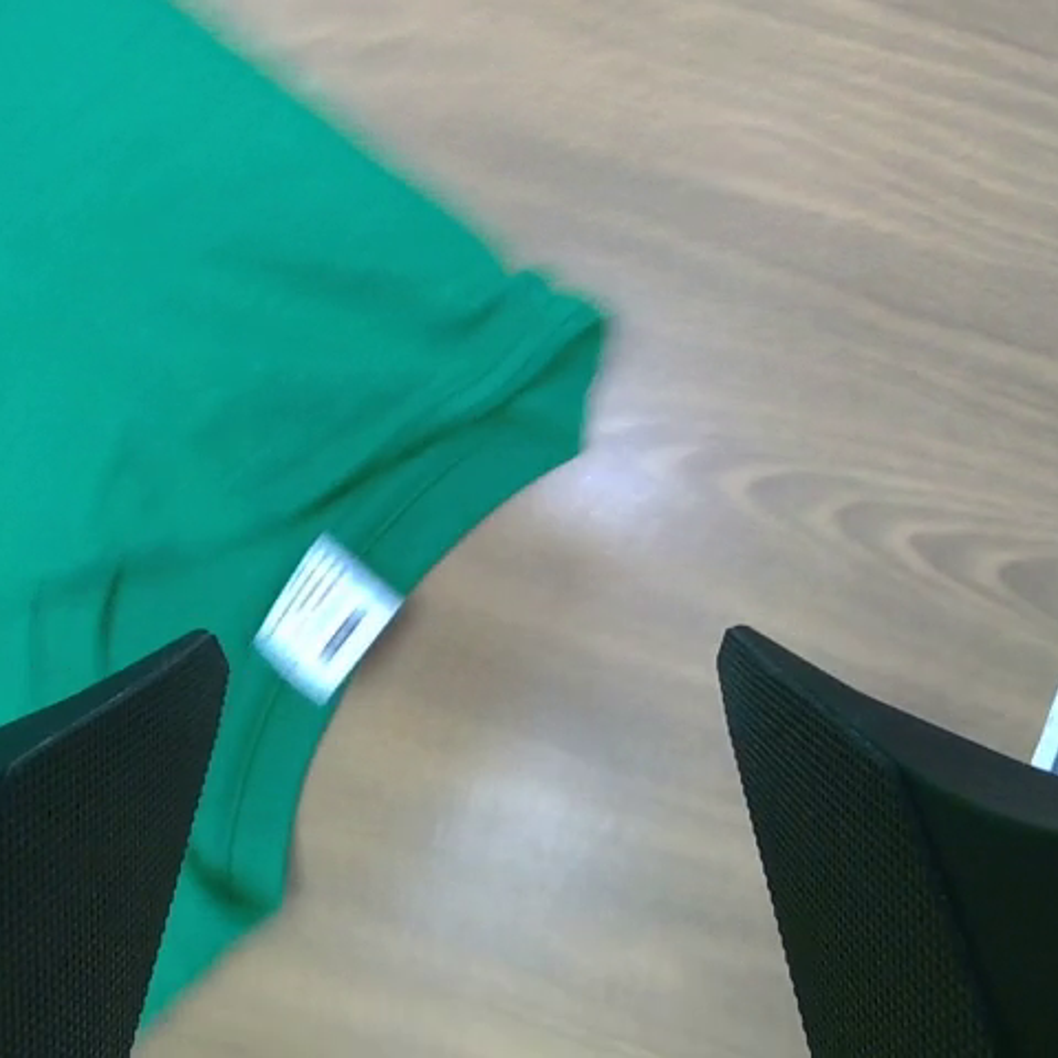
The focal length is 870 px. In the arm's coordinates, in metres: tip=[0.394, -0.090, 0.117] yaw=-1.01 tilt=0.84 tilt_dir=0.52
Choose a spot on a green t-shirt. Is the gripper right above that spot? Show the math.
Green t-shirt: at (128, 336)
Where the gripper would land: (467, 591)
Offset right in the picture ~ -0.092 m
Offset up in the picture ~ 0.072 m
Picture right, in the arm's axes = (cos(yaw), sin(yaw)) = (cos(-1.01), sin(-1.01)) = (0.532, -0.847)
Picture up, in the arm's axes = (-sin(yaw), cos(yaw)) = (0.847, 0.532)
Move = offset right * picture right + offset up * picture up = -0.092 * (0.532, -0.847) + 0.072 * (0.847, 0.532) = (0.012, 0.116) m
Goal = tip + move = (0.394, -0.090) + (0.012, 0.116) = (0.406, 0.026) m
Distance to move = sqrt(0.012**2 + 0.116**2) = 0.117 m
Lined up (within 0.02 m)? 0.117 >= 0.02, so no
